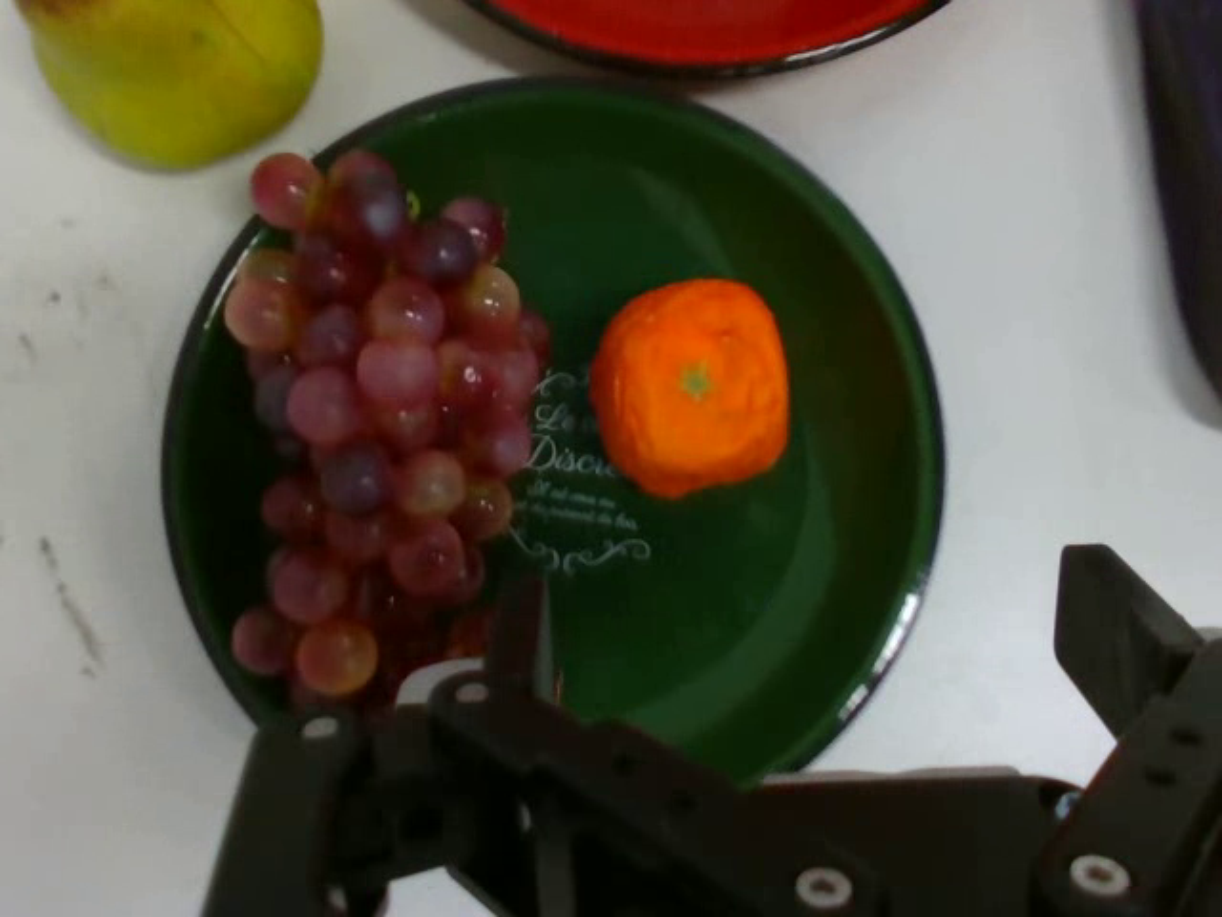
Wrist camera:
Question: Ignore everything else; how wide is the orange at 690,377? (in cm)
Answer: 5.4 cm or so.

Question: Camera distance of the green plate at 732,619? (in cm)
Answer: 34.9 cm, roughly.

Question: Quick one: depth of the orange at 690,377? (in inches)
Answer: Depth: 12.2 in.

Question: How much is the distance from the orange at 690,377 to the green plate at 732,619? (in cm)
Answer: They're about 8.2 cm apart.

